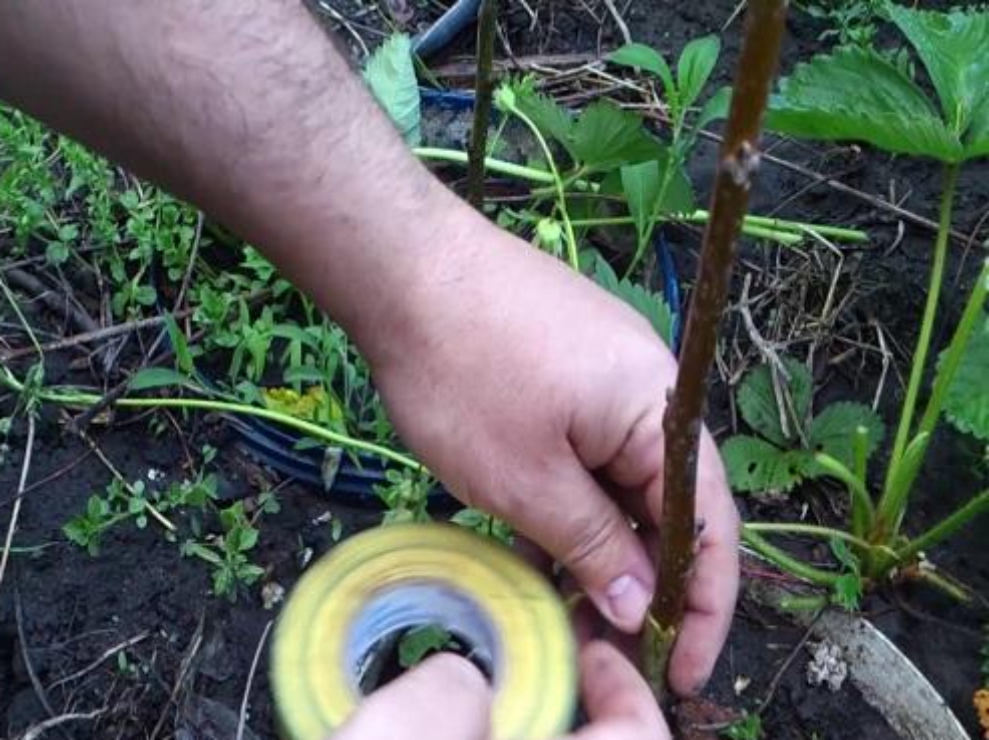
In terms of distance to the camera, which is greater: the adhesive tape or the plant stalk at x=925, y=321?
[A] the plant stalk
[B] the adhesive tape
A

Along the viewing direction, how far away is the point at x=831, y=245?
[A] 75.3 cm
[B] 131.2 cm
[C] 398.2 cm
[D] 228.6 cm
A

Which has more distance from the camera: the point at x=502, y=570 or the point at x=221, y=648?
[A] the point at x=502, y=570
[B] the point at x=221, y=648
B

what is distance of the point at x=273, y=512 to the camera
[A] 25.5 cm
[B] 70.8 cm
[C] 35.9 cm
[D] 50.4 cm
B

